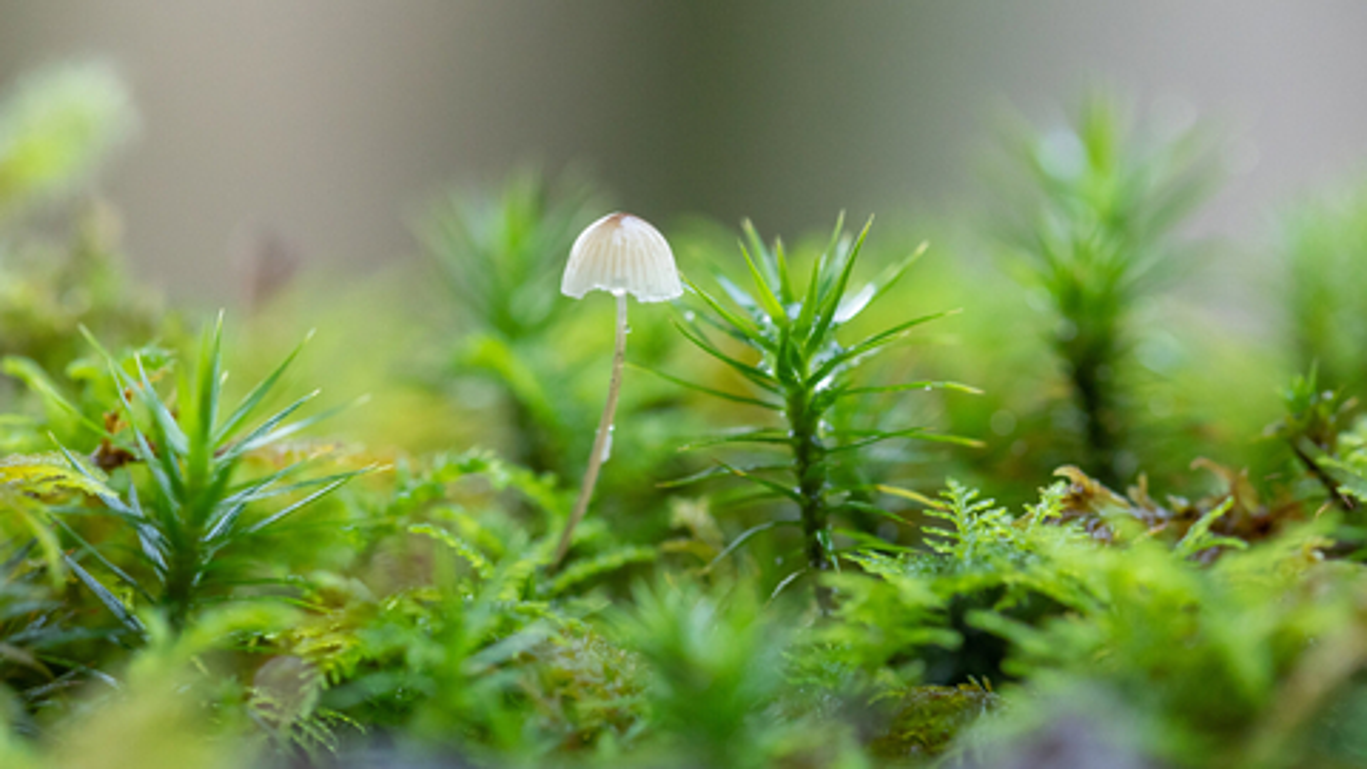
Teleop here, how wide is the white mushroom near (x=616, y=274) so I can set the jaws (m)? 0.009 m
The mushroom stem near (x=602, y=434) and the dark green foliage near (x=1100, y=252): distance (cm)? Close to 5.8 cm.
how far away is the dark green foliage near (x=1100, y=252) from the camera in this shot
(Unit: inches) Around 4.4 in.
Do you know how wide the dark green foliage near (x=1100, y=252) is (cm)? Around 1.9 cm, I'd say.
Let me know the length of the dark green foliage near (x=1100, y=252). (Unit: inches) 1.6 in end to end.
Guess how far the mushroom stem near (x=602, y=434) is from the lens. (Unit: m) That's 0.087 m.
